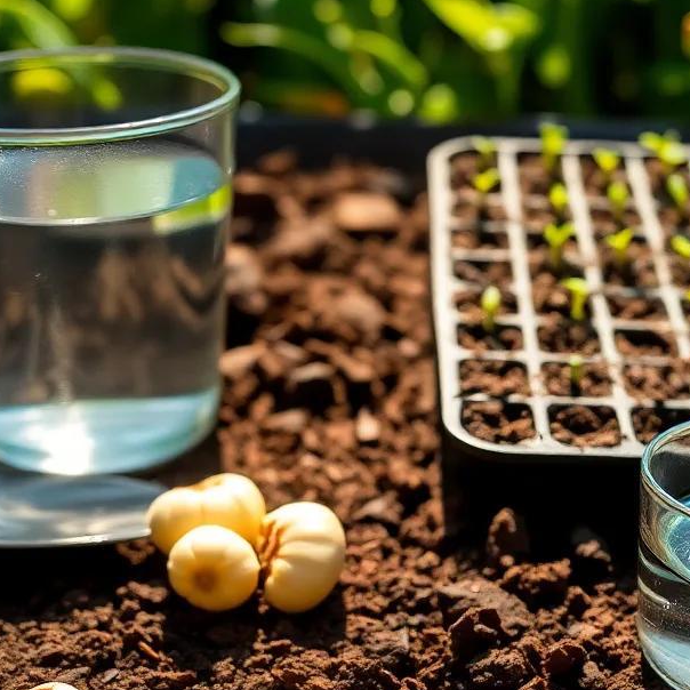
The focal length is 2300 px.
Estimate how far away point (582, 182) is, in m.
0.645
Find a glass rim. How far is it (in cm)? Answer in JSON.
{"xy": [65, 129], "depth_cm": 52.3}
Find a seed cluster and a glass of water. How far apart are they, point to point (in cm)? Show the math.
Seed cluster: at (246, 545), depth: about 49.3 cm
Glass of water: at (78, 247), depth: about 51.7 cm
Offset in the image plane: about 7.8 cm
Depth offset = 51.7 - 49.3 = 2.4 cm
Straight-line distance = sqrt(offset in the image plane^2 + depth offset^2) = sqrt(7.8^2 + 2.4^2) = 8.2 cm
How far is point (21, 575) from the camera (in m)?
0.514
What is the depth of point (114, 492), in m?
0.528
